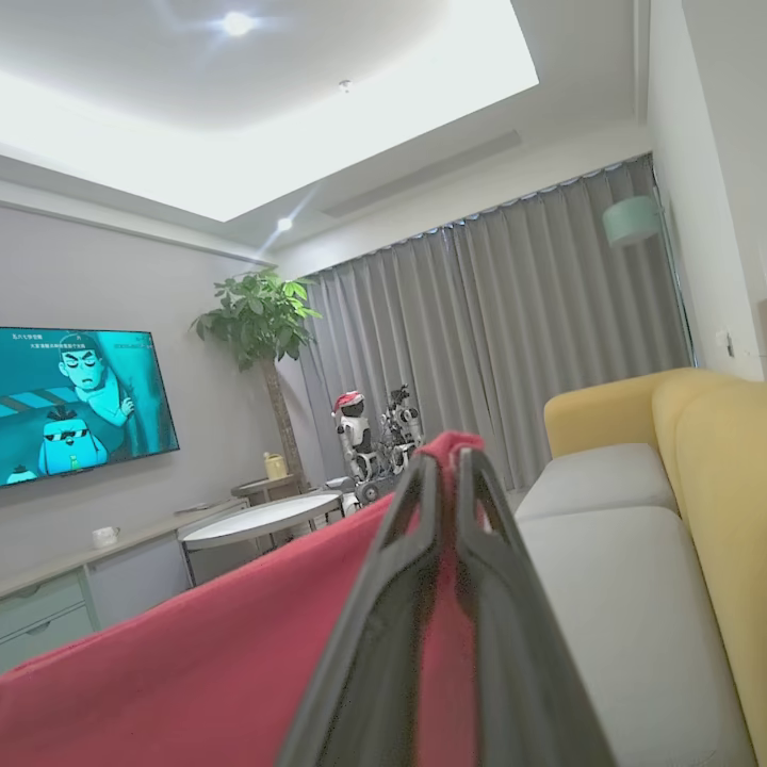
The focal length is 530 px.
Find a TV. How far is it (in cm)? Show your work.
Location: (33, 401)
Opposite edges: (20, 327), (51, 476)
Size in the image = sqrt((51 - 20)^2 + (476 - 327)^2) = 152 px
True size: about 72.5 cm
Distance from the camera = focal length * true size / size in the image = 530 * 72.5 / 152 = 252.8 cm
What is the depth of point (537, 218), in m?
3.82
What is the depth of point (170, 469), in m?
3.15
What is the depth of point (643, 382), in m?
2.87
